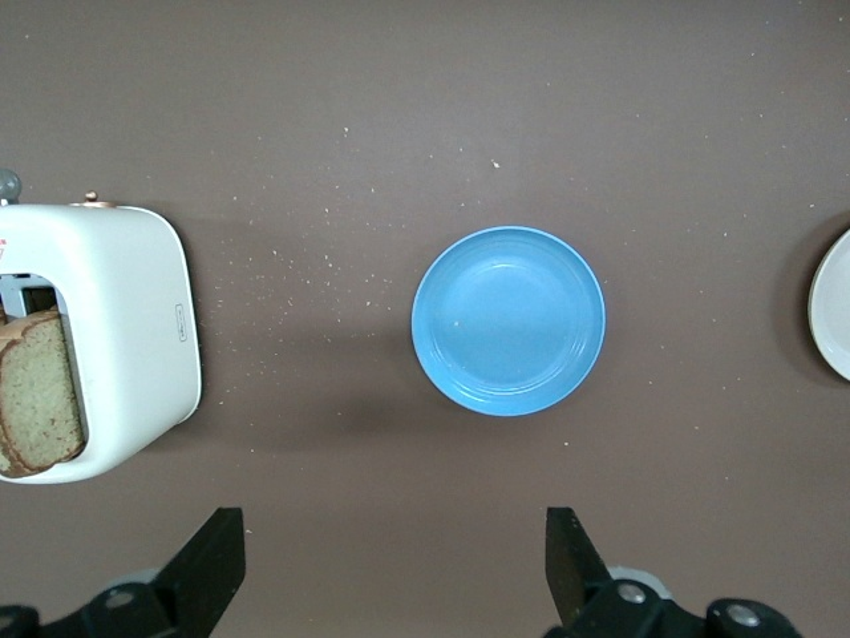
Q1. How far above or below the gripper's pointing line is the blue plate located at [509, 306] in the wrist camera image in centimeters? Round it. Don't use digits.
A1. Five centimetres up

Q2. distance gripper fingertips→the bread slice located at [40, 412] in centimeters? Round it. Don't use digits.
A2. Thirty-three centimetres

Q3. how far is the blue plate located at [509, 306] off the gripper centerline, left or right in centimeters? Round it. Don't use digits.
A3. Nine centimetres to the right

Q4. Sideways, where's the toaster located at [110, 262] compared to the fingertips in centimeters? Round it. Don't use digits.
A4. Twenty-four centimetres to the left

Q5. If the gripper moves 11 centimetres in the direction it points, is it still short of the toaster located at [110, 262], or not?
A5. Yes

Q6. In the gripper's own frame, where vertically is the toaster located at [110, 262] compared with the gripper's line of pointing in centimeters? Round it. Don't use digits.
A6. Nine centimetres up

